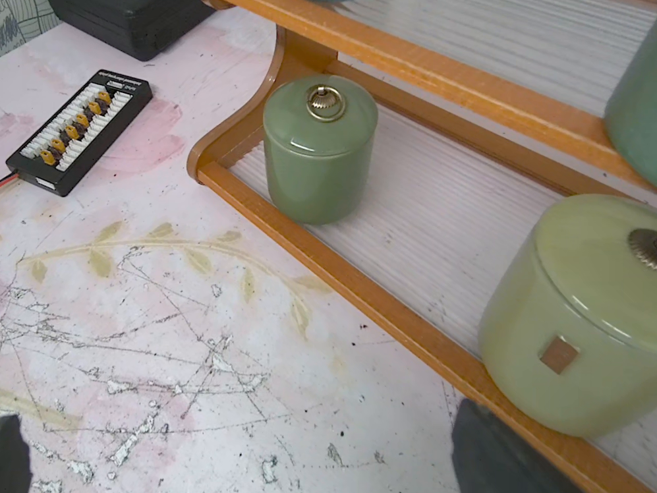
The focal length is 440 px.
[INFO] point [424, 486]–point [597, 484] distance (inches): 3.1
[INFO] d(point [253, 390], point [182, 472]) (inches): 2.3
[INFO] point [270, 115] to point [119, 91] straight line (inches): 8.8
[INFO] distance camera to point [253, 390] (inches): 11.3
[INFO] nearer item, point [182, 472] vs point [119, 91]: point [182, 472]
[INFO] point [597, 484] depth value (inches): 10.2
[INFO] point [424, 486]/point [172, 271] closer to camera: point [424, 486]
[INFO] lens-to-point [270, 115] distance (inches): 11.1
